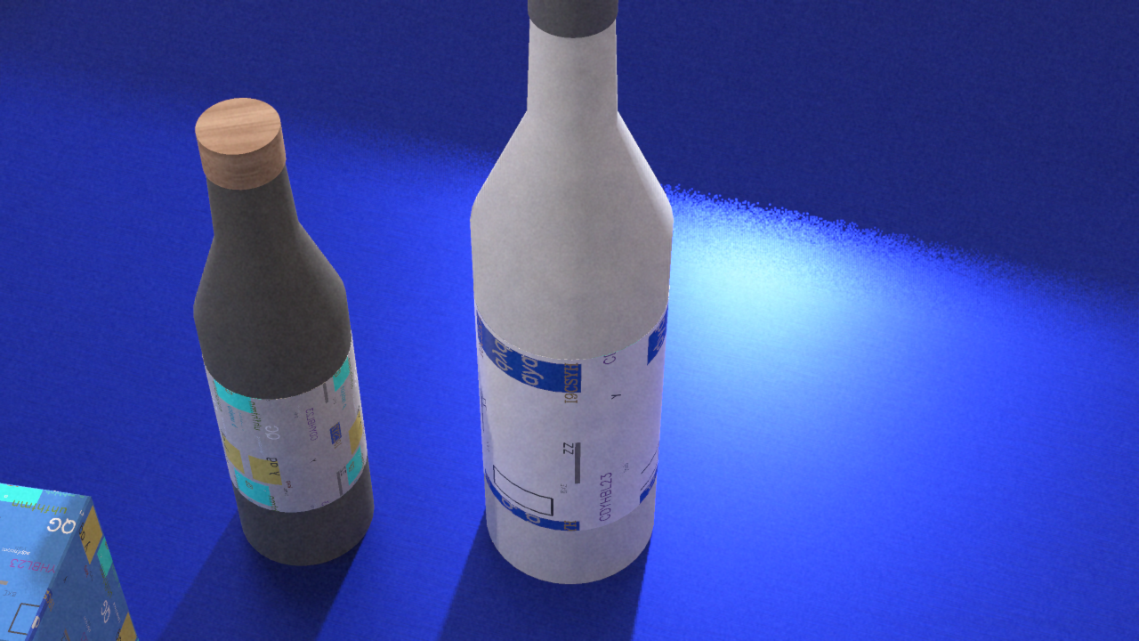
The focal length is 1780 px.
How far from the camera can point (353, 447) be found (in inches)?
29.42

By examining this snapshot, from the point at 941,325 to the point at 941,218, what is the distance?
0.248 ft

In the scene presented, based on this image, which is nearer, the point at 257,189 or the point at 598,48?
the point at 598,48

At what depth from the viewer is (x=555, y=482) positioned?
28.41 inches

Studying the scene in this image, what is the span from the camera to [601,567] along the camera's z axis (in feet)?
2.527

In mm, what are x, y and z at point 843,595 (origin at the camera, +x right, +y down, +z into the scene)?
(119, 119, 772)

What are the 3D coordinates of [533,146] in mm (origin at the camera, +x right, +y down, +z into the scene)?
(-13, -61, 620)

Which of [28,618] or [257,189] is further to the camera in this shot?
[257,189]

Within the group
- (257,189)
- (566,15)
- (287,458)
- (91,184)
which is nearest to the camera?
(566,15)

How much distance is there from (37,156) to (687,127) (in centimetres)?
35.2

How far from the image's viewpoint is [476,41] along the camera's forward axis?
1024 millimetres

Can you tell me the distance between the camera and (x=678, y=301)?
2.914 feet

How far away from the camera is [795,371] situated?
85.7 cm

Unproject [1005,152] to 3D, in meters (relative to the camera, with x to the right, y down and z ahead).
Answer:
(0.236, -0.091, 0.962)

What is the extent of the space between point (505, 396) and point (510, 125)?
1.023ft

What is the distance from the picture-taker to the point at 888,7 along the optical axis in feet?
3.431

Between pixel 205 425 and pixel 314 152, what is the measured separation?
0.191 metres

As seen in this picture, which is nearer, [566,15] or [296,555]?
[566,15]

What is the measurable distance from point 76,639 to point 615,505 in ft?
0.753

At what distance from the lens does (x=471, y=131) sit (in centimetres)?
97.2

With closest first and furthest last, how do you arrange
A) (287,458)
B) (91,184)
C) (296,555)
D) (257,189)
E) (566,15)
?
(566,15) < (257,189) < (287,458) < (296,555) < (91,184)

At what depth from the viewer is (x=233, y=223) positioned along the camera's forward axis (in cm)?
64.6

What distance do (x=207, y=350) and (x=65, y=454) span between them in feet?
0.555
